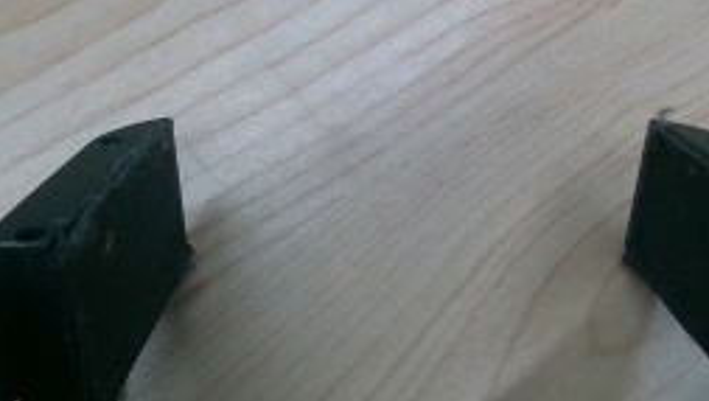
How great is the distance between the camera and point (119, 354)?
0.07 meters

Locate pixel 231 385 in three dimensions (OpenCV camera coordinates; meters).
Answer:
(-0.020, 0.030, 0.101)

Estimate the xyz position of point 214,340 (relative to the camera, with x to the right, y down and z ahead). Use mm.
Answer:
(-23, 23, 103)

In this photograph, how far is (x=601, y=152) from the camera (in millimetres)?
112

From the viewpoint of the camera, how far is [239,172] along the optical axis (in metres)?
0.11

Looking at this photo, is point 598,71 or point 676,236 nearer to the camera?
point 676,236

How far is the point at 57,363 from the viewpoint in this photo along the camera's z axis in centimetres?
6.6

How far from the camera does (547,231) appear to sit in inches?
4.23

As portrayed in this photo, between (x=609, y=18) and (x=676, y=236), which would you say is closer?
(x=676, y=236)

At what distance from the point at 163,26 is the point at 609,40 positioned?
91 millimetres

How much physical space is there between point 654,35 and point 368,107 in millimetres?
61

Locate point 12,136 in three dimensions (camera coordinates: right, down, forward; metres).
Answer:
(-0.065, -0.012, 0.115)

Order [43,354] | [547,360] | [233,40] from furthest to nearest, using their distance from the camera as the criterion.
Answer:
[233,40], [547,360], [43,354]

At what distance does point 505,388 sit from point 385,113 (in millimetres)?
53

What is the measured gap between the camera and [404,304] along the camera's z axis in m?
0.10

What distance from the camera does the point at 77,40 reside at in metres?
0.12

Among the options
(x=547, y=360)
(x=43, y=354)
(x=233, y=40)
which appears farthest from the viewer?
(x=233, y=40)

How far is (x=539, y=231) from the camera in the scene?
0.352 ft

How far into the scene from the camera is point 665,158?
83mm

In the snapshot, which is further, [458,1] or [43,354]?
[458,1]

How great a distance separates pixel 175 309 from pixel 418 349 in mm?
42

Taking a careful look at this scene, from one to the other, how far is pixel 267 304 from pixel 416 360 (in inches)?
1.05
